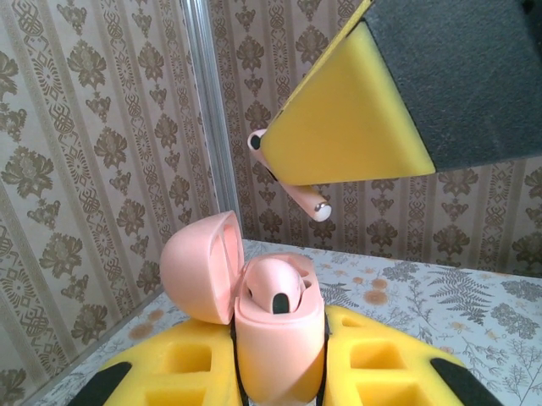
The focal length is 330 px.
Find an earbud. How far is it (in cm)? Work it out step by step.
Location: (275, 287)
Edge pixels: (248, 272), (300, 298)
Size in pixels = √((300 − 248)² + (298 − 272)²) = 58 px
Physical size ≈ 1.3 cm
Depth = focal length × physical size ÷ size in pixels = 330 × 1.3 ÷ 58 = 7.4 cm
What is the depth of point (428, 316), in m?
0.52
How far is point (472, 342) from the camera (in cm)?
46.8
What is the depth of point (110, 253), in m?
0.59
